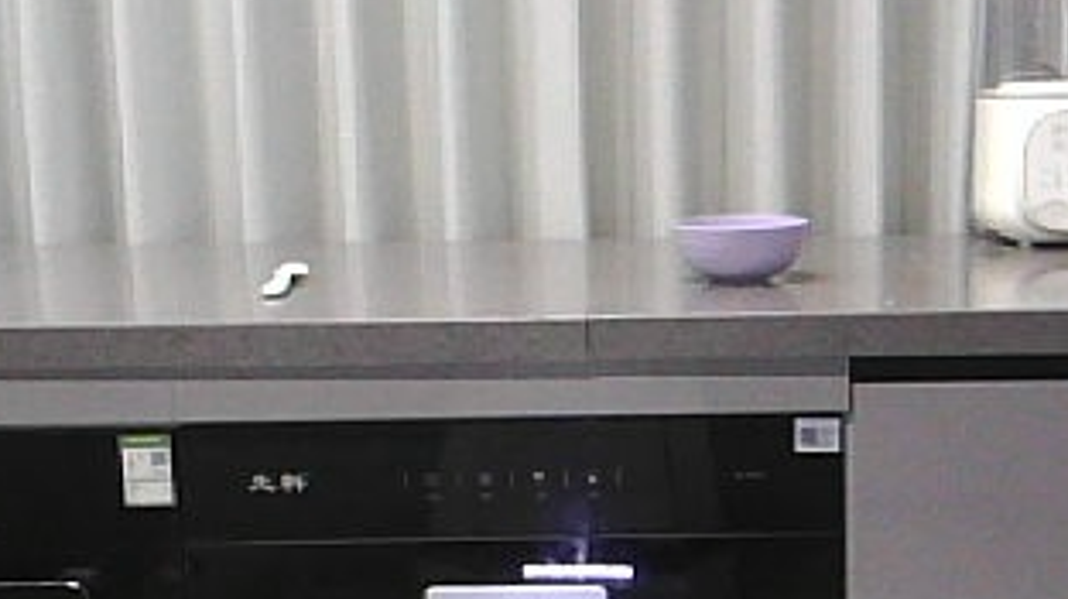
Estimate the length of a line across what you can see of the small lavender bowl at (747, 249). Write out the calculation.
Real span ≈ 11.7 cm
Endpoints: (679, 249), (802, 249)
Apparent span = 802 - 679 = 123 px
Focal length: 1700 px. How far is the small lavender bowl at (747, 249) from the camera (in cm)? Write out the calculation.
Distance from the camera = focal length × real span / apparent span = 1700 × 11.7 / 123 = 161.7 cm
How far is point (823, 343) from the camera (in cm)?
145.1
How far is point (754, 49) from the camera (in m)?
2.03
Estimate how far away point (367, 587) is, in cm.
151.3
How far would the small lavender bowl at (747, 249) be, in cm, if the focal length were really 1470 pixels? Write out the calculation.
Distance from the camera = focal length × real span / apparent span = 1470 × 11.7 / 123 = 139.8 cm
